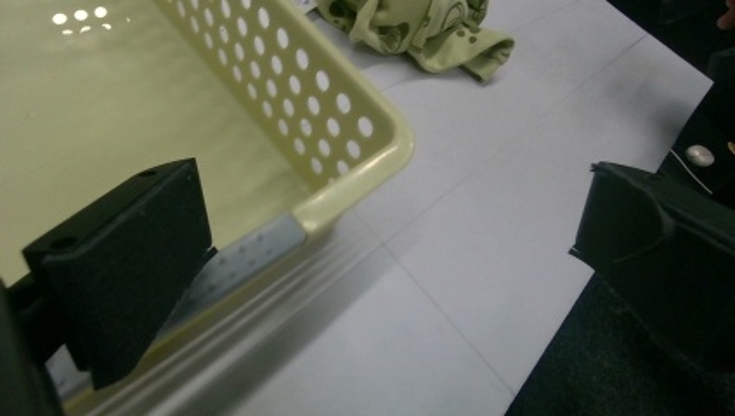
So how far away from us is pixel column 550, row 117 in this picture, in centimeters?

34.3 cm

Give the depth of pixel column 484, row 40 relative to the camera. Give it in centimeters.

31.3 cm

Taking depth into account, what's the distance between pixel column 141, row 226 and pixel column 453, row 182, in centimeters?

21.9 cm

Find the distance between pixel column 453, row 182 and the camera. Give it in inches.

10.3 in

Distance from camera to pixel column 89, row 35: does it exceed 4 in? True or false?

True

